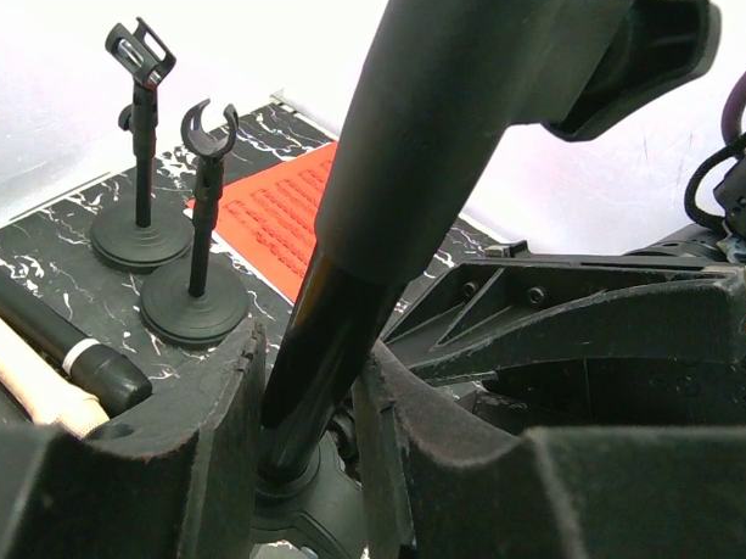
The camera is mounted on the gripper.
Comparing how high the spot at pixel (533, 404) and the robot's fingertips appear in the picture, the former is lower.
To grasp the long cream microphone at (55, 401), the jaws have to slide left.
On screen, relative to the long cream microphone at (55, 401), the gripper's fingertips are higher.
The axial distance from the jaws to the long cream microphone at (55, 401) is 0.101 metres.
